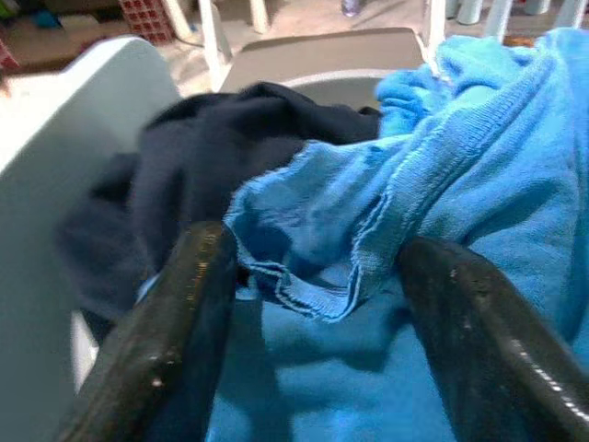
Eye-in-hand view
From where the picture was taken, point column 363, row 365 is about 9.8 cm away.
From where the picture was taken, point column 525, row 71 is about 11.3 cm away.
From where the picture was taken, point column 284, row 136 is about 15.3 cm away.
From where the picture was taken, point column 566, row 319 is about 9.6 cm away.
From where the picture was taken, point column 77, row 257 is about 18.3 cm away.
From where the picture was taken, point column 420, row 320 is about 9.1 cm away.
